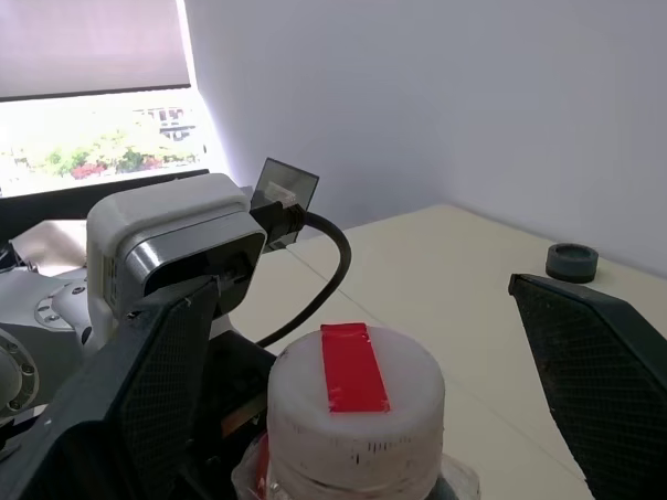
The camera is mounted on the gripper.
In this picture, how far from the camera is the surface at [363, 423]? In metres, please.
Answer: 0.076 metres
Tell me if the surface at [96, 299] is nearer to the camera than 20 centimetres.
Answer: yes
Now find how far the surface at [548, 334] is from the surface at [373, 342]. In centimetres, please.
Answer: 3.6 centimetres
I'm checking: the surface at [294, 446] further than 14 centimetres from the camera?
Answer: no
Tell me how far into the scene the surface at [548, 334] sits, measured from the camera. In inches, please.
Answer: 3.4 inches
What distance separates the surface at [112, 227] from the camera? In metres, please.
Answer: 0.112 metres
